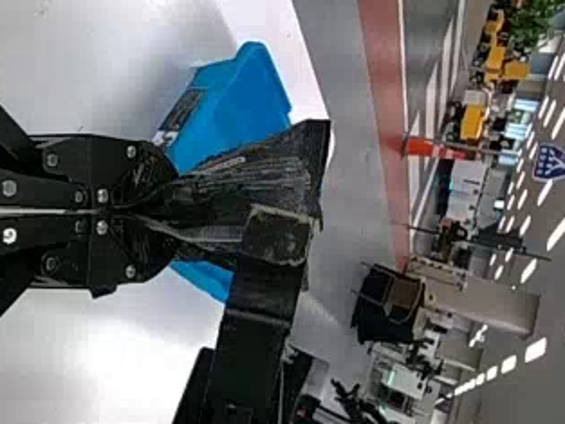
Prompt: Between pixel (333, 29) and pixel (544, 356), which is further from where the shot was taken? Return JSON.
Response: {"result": "pixel (544, 356)"}

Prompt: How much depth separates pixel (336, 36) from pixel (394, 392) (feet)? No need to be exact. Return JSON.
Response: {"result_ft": 13}

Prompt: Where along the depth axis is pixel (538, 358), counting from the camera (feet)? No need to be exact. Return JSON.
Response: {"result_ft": 18}

